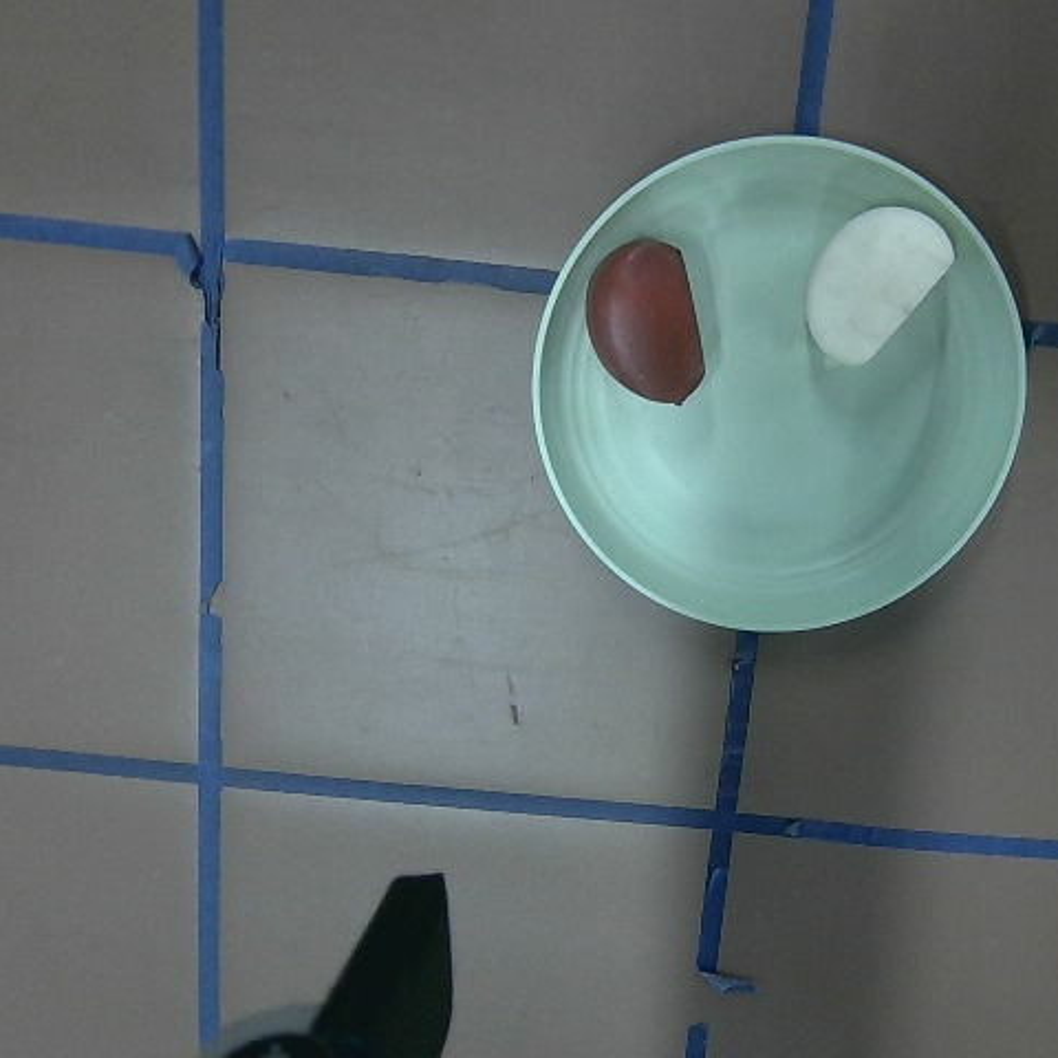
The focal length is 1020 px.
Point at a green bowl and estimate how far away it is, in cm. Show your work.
Position in the image: (787, 501)
Edge pixels: (779, 137), (779, 629)
Apparent size = 629 − 137 = 492 px
Actual size ≈ 19.9 cm
Distance = focal length × actual size / apparent size = 1020 × 19.9 / 492 = 41.3 cm
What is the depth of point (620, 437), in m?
0.44
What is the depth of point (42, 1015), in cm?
50.5
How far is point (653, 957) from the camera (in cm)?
50.1
